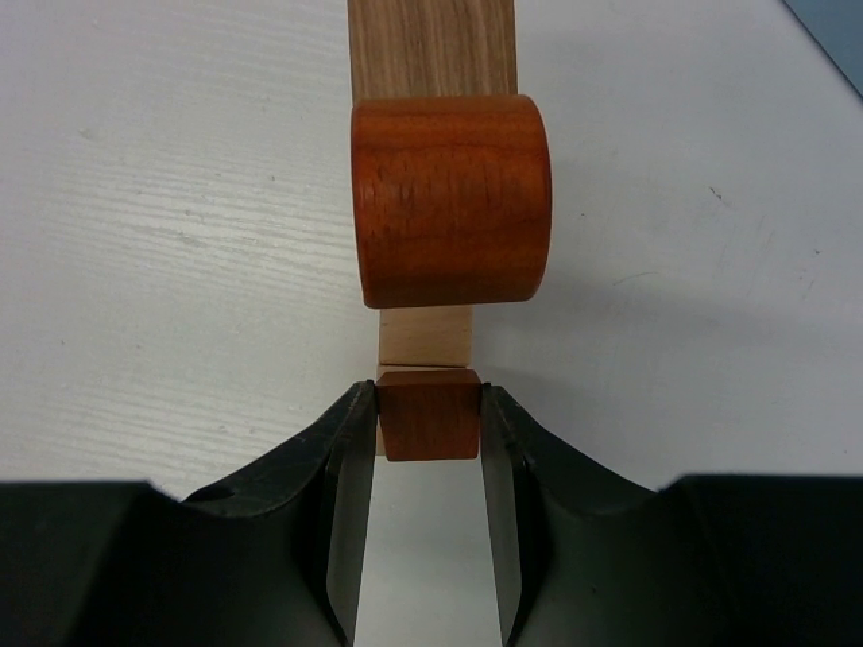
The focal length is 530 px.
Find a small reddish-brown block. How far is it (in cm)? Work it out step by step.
Location: (426, 407)
Endpoints: (428, 371), (431, 459)
Size in the image = √((431 - 428)² + (459 - 371)²) = 88 px
Real size ≈ 2.7 cm
Distance = focal length × real size / size in the image = 530 × 2.7 / 88 = 16.3 cm
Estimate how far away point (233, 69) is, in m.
0.190
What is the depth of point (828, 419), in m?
0.210
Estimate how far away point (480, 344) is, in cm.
20.1
